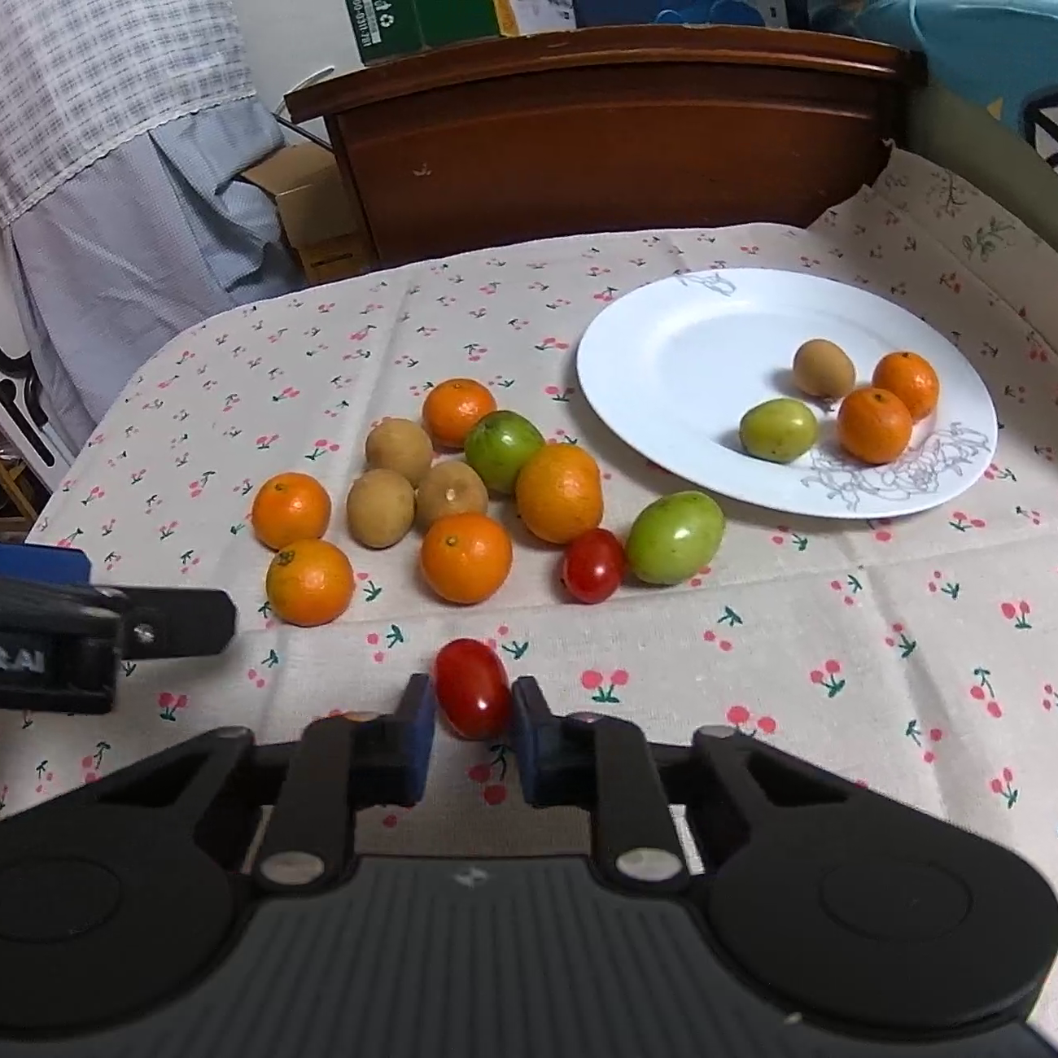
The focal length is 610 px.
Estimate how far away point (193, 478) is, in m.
0.298
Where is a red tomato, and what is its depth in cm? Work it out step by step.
Pixel: (470, 677)
Endpoints: (462, 638), (482, 739)
Size in the image = sqrt((482 - 462)^2 + (739 - 638)^2) = 103 px
Real size ≈ 2.9 cm
Distance from the camera = focal length * real size / size in the image = 610 * 2.9 / 103 = 17.2 cm
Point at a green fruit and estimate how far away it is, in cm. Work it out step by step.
Pixel: (674, 538)
Endpoints: (650, 504), (698, 570)
Size in the image = sqrt((698 - 650)^2 + (570 - 504)^2) = 82 px
Real size ≈ 2.6 cm
Distance from the camera = focal length * real size / size in the image = 610 * 2.6 / 82 = 19.3 cm
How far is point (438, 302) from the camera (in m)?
0.369
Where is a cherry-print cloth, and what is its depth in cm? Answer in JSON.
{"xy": [946, 659], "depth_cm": 14.3}
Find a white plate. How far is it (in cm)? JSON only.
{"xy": [683, 354], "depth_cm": 27.4}
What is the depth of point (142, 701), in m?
0.201
